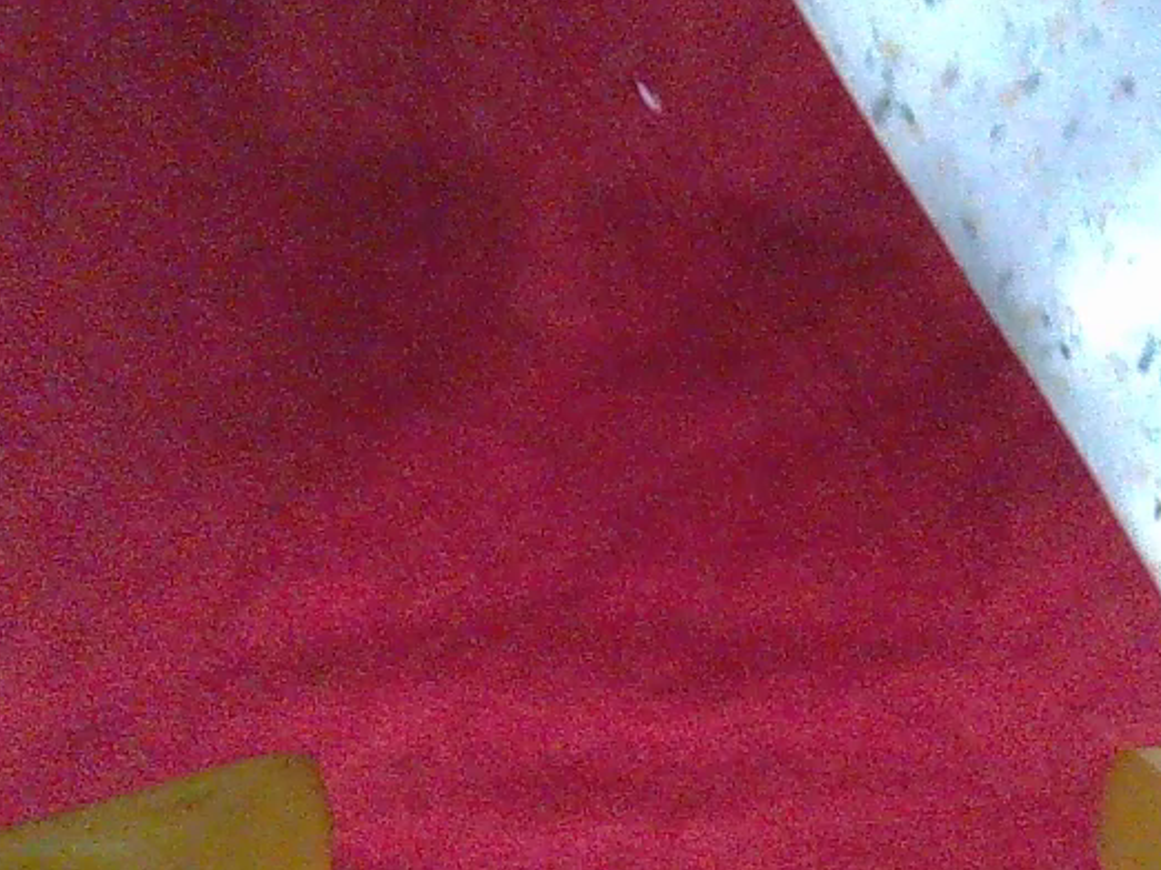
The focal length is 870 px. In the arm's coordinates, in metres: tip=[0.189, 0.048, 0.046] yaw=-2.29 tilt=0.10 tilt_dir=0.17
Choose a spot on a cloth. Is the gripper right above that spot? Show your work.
Cloth: pixel (527, 438)
Spot straight below the gripper: (731, 614)
Gap right in the picture ~ -0.027 m
Gap up in the picture ~ 0.027 m
Picture right, in the arm's axes = (cos(yaw), sin(yaw)) = (cos(-2.29), sin(-2.29)) = (-0.659, -0.752)
Picture up, in the arm's axes = (-sin(yaw), cos(yaw)) = (0.752, -0.659)
Move = gap right * picture right + gap up * picture up = -0.027 * (-0.659, -0.752) + 0.027 * (0.752, -0.659) = (0.038, 0.003) m
Target = tip + move = (0.189, 0.048) + (0.038, 0.003) = (0.227, 0.051) m
Length of the move = sqrt(0.038**2 + 0.003**2) = 0.038 m
Lined up (within 0.02 m)? 0.038 >= 0.02, so no
